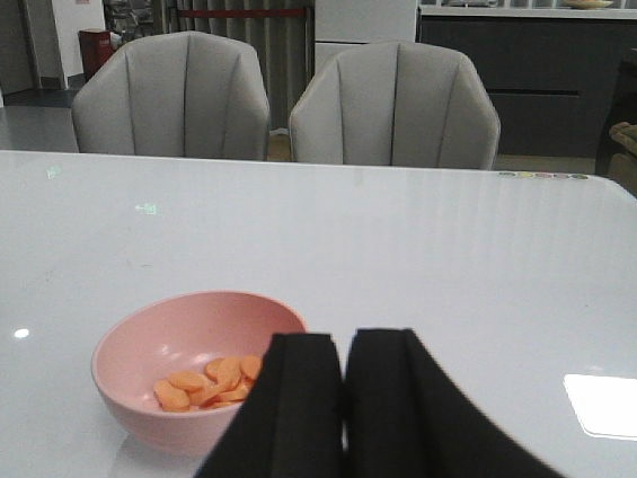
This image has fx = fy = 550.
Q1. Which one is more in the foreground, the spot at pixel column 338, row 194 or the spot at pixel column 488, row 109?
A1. The spot at pixel column 338, row 194

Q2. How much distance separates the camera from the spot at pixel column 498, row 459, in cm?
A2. 7.8 centimetres

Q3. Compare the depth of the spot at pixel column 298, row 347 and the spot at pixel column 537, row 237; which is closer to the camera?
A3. The spot at pixel column 298, row 347

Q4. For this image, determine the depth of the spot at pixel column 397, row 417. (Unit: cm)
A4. 9.4 centimetres

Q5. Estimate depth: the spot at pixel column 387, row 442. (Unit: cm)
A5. 8.9 centimetres

